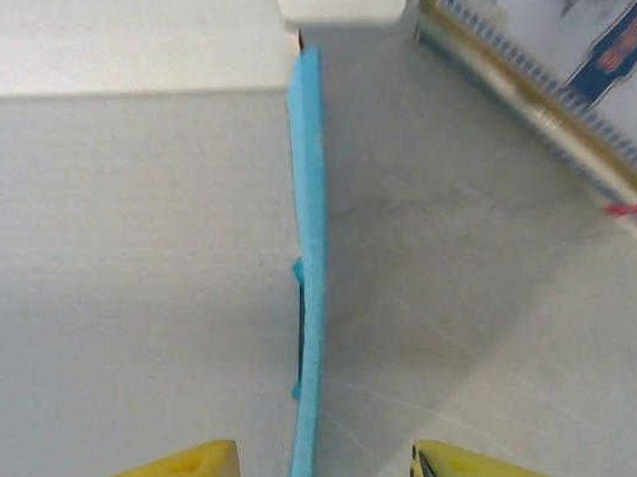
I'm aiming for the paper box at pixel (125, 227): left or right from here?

Left

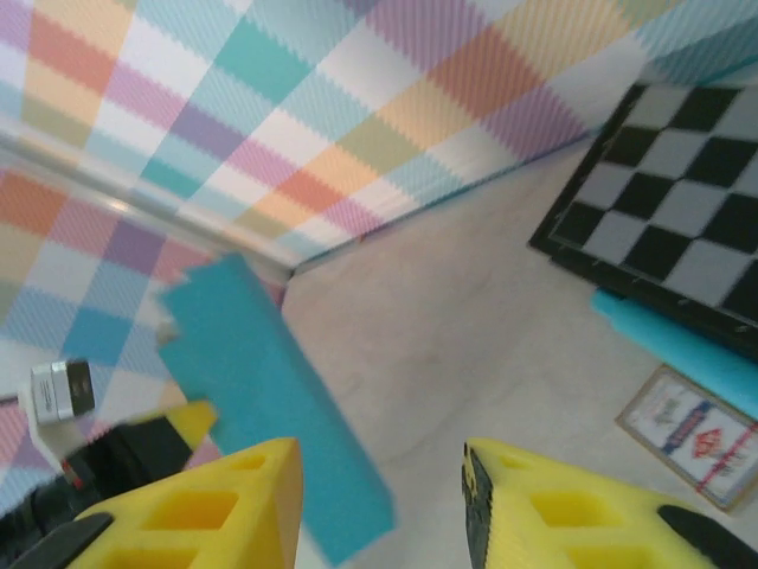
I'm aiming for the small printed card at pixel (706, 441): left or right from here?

Right

